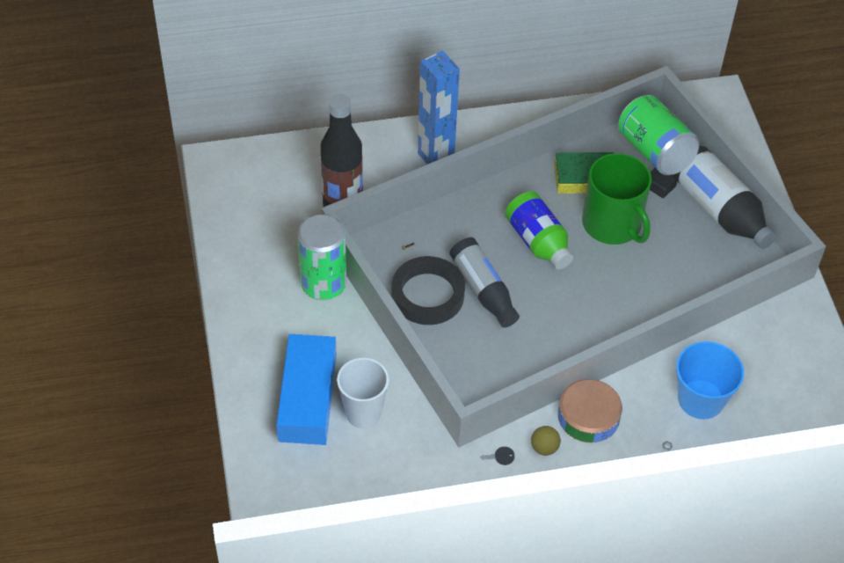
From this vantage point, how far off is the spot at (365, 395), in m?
2.16 m
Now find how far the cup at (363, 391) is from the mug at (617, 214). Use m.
0.45 m
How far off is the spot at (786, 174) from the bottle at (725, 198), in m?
1.07 m
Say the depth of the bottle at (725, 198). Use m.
2.29 m
